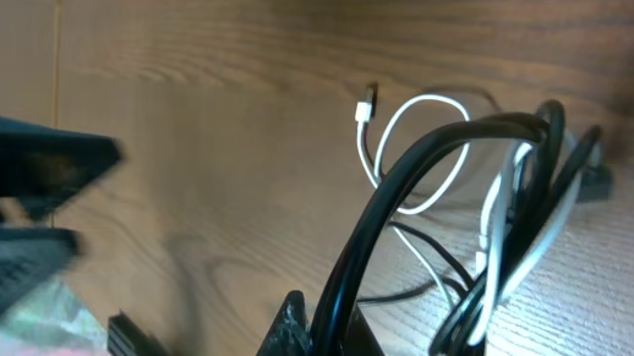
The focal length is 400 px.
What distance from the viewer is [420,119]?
288 mm

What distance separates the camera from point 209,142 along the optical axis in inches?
18.17

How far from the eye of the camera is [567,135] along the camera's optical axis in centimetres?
22.7

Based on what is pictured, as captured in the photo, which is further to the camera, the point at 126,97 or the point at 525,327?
the point at 126,97

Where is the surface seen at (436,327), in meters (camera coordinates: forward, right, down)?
(0.285, 0.086, 0.108)

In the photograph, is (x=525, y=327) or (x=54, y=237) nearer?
(x=54, y=237)

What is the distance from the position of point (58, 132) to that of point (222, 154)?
23.6cm

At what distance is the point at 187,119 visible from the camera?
489 mm

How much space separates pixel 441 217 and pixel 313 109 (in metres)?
0.146

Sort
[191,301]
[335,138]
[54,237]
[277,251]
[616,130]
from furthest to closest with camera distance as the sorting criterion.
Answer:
[191,301]
[277,251]
[335,138]
[616,130]
[54,237]

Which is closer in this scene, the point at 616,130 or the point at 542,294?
the point at 616,130

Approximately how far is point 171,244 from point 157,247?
44mm

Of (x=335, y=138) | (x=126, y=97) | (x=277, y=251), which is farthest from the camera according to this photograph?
(x=126, y=97)

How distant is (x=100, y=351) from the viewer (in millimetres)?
1026

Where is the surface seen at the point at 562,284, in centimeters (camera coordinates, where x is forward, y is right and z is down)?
(23.2, 14.4, 6.3)

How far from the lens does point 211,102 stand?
457 millimetres

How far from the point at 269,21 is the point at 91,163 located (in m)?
0.236

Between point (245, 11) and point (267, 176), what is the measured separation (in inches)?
6.80

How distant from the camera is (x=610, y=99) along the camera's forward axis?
0.216 metres

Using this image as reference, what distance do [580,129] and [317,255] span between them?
0.222 m

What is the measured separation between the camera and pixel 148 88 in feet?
1.814

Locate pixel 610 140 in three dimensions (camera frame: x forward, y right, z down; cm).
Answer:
(21.6, 15.9, -2.0)

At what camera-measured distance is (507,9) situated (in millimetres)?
248
